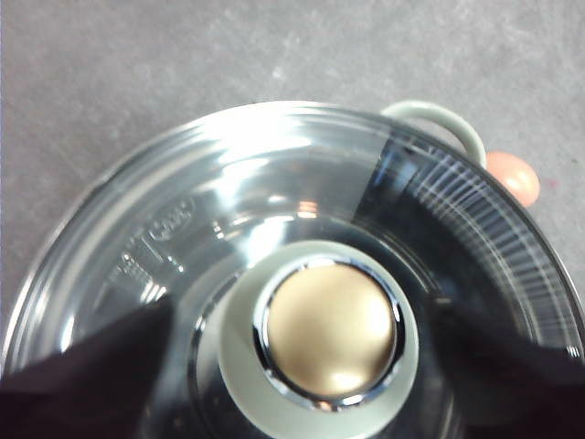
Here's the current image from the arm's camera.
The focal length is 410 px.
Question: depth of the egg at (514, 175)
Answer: ~330 millimeters

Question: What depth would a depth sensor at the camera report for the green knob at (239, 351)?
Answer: ~142 millimeters

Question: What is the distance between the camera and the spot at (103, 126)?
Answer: ~360 millimeters

